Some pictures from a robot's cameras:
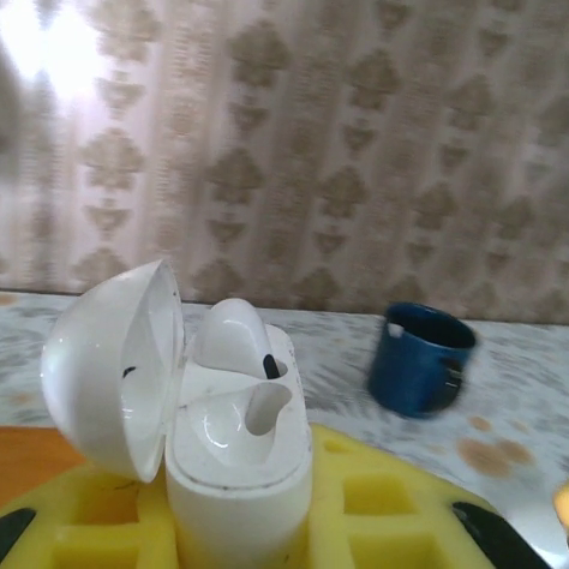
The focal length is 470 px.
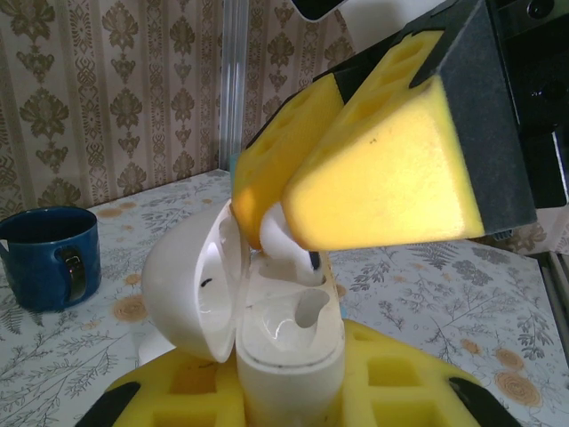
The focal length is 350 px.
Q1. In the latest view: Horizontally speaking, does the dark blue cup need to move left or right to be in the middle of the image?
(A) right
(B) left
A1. A

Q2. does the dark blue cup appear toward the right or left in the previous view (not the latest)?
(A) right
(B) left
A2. A

